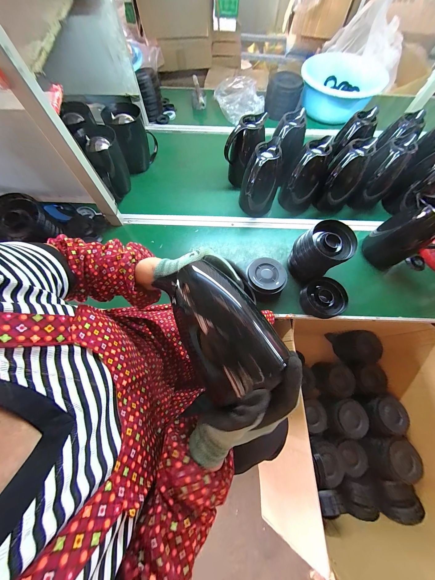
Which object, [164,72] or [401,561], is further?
[164,72]

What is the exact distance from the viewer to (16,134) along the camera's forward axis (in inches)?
17.37

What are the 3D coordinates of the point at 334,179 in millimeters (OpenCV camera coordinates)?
(401, -377, 647)

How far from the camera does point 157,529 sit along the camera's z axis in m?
0.211

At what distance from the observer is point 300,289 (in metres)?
0.609

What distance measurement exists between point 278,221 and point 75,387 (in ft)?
2.367

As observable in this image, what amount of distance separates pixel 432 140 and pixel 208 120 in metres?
0.932

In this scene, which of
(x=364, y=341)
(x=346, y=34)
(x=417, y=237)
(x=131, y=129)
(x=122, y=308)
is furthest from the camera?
(x=346, y=34)

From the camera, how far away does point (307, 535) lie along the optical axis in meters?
0.444

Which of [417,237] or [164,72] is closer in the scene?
[417,237]

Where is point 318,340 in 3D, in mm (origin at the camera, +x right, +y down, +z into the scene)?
(503, 253, 944)

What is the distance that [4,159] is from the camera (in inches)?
20.13

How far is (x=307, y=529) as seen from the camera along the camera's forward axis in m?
0.447

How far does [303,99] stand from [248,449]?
4.416ft

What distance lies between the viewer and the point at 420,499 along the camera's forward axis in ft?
1.981

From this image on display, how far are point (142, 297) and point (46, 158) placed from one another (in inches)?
19.71

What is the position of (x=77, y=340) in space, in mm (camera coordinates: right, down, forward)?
(-173, 63, 233)

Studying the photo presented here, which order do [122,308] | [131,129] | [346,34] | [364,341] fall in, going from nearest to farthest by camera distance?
[122,308]
[131,129]
[364,341]
[346,34]

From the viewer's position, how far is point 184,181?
2.587ft

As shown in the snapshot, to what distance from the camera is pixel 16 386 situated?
0.577 ft

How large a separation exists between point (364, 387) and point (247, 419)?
86.6 centimetres

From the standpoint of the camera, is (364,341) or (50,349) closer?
(50,349)

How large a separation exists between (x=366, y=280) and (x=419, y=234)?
175 millimetres
